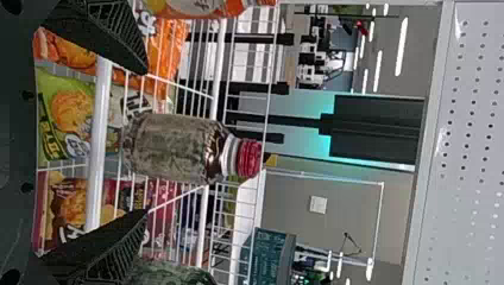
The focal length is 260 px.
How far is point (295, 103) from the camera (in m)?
2.074
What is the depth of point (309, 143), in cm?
203.7
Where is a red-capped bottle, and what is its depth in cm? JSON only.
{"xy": [190, 149], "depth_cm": 22.5}
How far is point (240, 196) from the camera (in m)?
1.165
